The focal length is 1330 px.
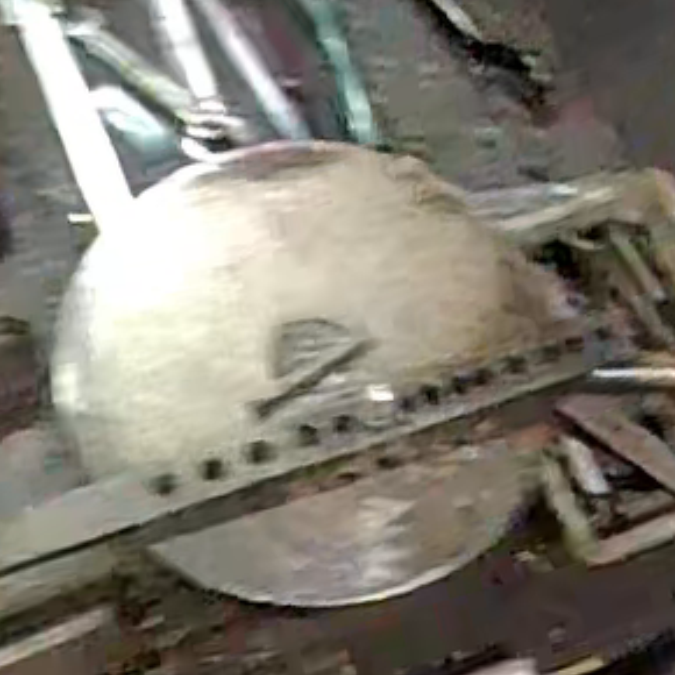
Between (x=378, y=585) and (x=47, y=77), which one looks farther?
(x=47, y=77)

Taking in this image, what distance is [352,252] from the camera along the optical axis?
530mm

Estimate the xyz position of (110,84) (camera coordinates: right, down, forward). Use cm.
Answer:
(-12.2, -13.5, 71.6)

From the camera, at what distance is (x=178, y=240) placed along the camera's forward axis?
0.529 metres

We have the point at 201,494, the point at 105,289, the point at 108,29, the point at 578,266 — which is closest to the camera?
the point at 201,494

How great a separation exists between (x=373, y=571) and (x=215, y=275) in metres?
0.132

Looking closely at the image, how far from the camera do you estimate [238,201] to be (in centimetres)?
53.4

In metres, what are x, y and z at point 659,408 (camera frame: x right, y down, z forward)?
(0.152, 0.034, 0.625)

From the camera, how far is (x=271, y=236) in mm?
527

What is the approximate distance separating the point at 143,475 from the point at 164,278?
0.086 meters

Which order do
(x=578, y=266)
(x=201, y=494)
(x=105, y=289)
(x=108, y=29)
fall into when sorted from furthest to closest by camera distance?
(x=108, y=29) → (x=578, y=266) → (x=105, y=289) → (x=201, y=494)

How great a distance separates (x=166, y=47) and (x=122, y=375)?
282 mm

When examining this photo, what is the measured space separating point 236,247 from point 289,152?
0.153 feet

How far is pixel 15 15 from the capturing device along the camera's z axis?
0.732 m

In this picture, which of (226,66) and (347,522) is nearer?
(347,522)

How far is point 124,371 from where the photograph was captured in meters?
0.498

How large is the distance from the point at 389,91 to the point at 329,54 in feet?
0.134

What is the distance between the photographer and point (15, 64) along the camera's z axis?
723 mm

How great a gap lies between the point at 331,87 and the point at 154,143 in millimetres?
100

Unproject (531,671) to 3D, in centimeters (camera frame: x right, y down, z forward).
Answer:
(8.6, 14.8, 58.4)

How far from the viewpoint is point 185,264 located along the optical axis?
20.62 inches

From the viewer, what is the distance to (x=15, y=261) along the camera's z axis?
2.229ft

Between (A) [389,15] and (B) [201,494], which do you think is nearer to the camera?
(B) [201,494]
